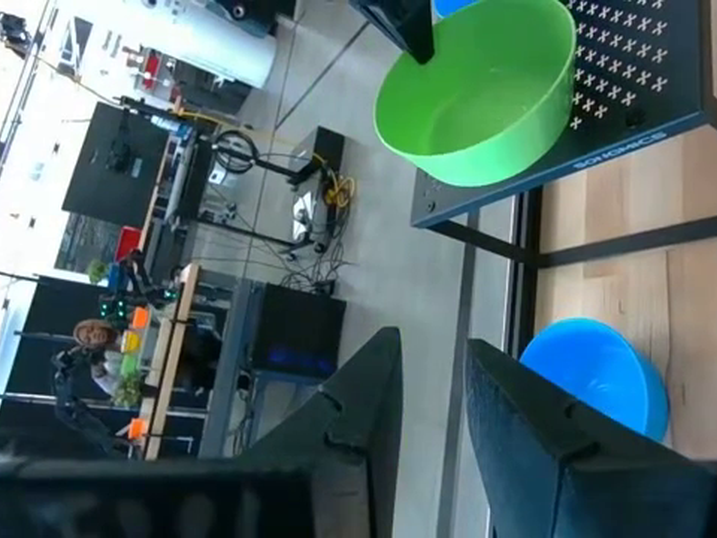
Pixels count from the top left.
Looking through the camera, the bowl at (480,87) is about 31 centimetres away.
Of the pair point (169,347) and point (117,127), the one farther out is point (117,127).
Of point (641,195) and point (622,36), the one nearer the lens is point (622,36).
From the camera, point (36,229) is more distant than point (451,114) by 338 centimetres.
The picture puts point (220,59) at a depth of 431 centimetres.
The bowl at (480,87) and point (641,195) are 18 centimetres apart.
As the crow flies, point (169,347) to point (220,59) is 302 centimetres.
